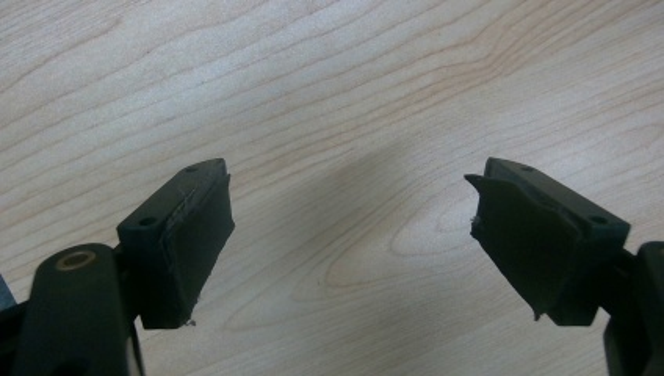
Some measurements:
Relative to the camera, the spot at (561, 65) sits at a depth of 14.0 cm.
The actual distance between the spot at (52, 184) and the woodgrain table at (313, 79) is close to 11.5 cm.
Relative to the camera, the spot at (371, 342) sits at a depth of 14.4 cm.
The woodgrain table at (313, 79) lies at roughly 13.8 cm from the camera.
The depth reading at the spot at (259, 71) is 13.7 cm.
